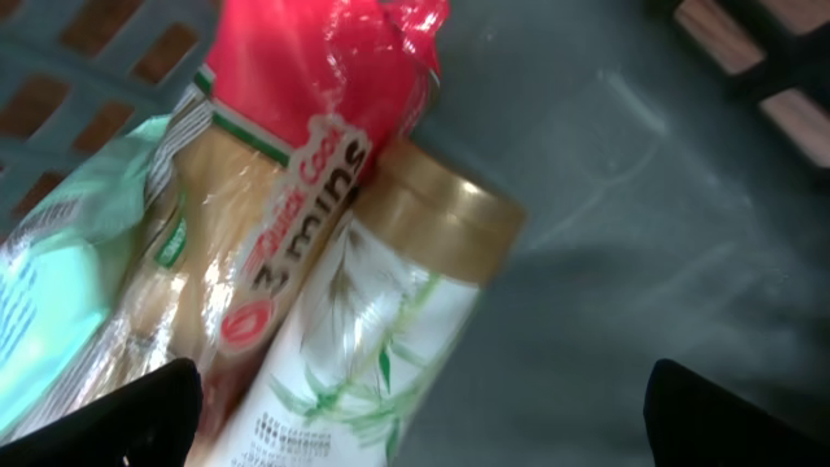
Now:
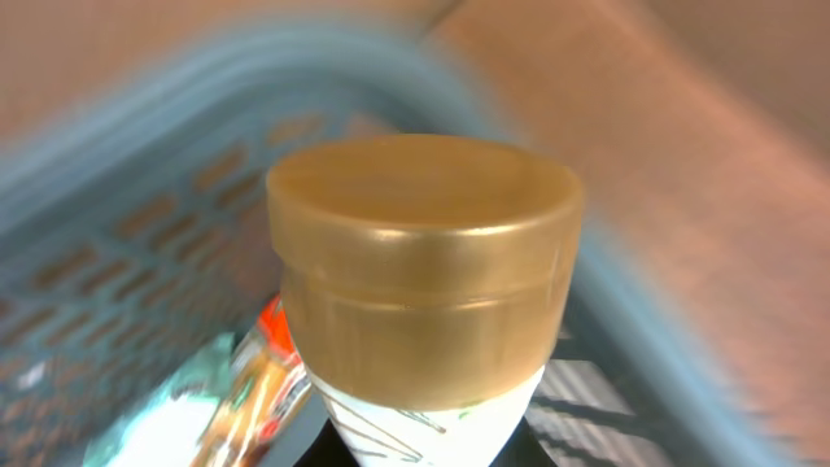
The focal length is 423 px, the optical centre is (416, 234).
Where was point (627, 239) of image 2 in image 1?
out of view
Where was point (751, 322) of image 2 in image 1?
out of view
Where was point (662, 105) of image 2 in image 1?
out of view
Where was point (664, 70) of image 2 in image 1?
out of view
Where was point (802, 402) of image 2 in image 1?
out of view
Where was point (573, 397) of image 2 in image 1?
out of view
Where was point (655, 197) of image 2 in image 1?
out of view
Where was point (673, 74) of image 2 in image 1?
out of view
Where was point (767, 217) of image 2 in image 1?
out of view
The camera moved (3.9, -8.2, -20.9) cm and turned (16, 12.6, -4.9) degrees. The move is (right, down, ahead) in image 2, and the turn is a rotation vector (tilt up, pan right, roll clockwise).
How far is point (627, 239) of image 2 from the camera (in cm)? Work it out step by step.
Same point in image 1: out of view, so can't triangulate
Estimated depth ≈ 42.9 cm
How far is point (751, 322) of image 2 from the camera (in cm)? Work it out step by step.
Same point in image 1: out of view, so can't triangulate
Estimated depth ≈ 41.3 cm
